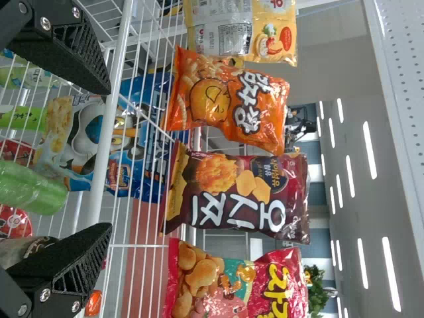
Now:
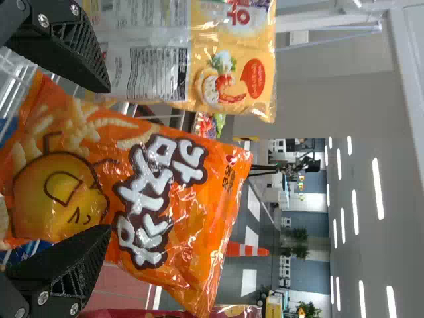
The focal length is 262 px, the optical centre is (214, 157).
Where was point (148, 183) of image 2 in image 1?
[249, 91]
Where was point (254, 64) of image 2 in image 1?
[285, 30]
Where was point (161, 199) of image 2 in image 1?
[255, 99]
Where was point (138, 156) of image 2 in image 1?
[242, 79]
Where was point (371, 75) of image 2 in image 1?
[355, 41]
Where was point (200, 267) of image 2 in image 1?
[276, 132]
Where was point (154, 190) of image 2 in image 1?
[252, 94]
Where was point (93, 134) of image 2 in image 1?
[219, 70]
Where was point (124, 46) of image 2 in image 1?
[214, 25]
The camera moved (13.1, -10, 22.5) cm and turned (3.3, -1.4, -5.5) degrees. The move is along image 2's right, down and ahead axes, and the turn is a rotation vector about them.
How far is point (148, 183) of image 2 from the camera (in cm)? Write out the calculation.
Same point in image 1: (249, 91)
Lens distortion: small
Without the rotation = (249, 91) rotated by (-3.3, 1.4, 5.5) degrees = (260, 111)
Shift in x = 260 − 148 = 112 px
Pixels from centre = 260 − 214 = 46 px
Depth = (focal length × move right − pixels from centre × move ahead) ÷ shift = (262 × 13.1 − 46 × 22.5) ÷ 112 = (3432.2 − 1035) ÷ 112 = 2397.2 ÷ 112 = 21.4 cm
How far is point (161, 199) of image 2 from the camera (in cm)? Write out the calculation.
Same point in image 1: (255, 99)
Lens distortion: small
Without the rotation = (255, 99) rotated by (-3.3, 1.4, 5.5) degrees = (266, 119)
Shift in x = 266 − 161 = 105 px
Pixels from centre = 266 − 214 = 52 px
Depth = (focal length × move right − pixels from centre × move ahead) ÷ shift = (262 × 13.1 − 52 × 22.5) ÷ 105 = (3432.2 − 1170) ÷ 105 = 2262.2 ÷ 105 = 21.5 cm
